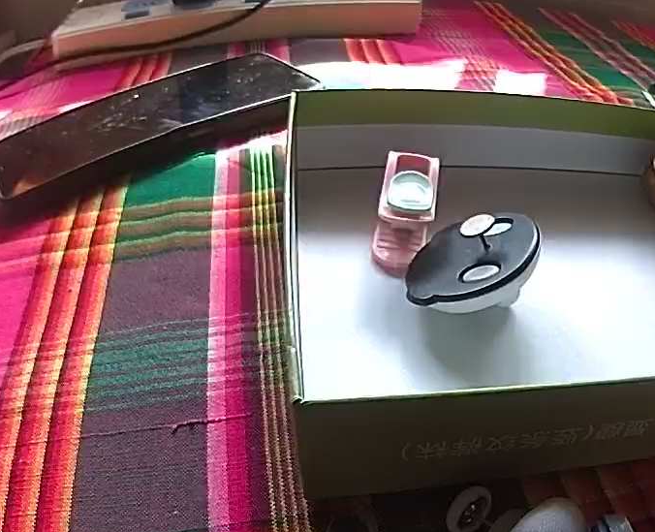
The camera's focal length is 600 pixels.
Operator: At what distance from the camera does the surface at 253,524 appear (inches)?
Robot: I'd say 5.0 inches.
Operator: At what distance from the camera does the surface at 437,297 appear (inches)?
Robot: I'd say 6.2 inches.
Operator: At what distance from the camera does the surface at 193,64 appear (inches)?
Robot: I'd say 13.9 inches.
